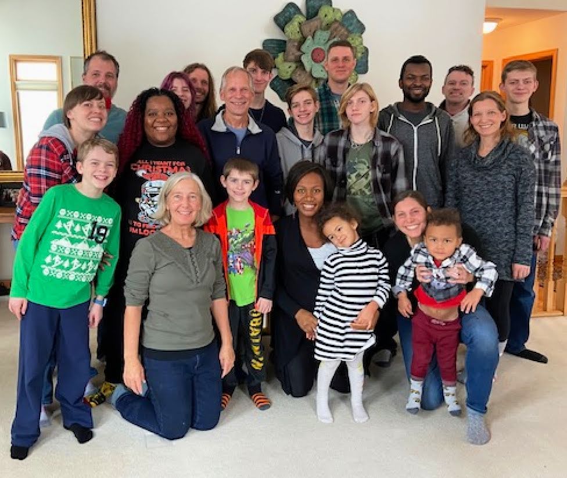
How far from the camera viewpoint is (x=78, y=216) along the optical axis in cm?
213

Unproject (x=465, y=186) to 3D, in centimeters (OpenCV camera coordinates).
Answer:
(86, -25, 266)

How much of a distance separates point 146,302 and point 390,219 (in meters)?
1.18

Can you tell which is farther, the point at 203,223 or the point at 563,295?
the point at 563,295

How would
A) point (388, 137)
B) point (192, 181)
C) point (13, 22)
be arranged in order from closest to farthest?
point (192, 181) < point (388, 137) < point (13, 22)

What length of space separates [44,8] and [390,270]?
2881 millimetres

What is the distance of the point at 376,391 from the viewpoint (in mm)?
2734

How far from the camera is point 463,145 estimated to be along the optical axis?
2.73 metres

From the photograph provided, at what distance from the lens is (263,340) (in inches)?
132

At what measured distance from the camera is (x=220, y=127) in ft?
8.67

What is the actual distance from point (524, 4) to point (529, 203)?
3917mm

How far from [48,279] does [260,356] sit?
99 centimetres

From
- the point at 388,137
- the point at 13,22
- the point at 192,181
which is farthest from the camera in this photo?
the point at 13,22

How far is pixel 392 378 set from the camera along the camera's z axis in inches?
114

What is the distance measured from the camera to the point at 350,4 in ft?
14.2

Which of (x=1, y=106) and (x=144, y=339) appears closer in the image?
(x=144, y=339)

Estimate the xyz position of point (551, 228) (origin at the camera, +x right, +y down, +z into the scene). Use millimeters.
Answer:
(1462, -56, 3094)

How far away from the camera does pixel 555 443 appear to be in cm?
226

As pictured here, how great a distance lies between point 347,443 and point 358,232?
2.97 feet

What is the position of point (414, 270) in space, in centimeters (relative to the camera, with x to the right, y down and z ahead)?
(57, 14, 246)

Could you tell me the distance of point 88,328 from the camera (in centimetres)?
224

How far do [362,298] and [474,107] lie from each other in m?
1.03
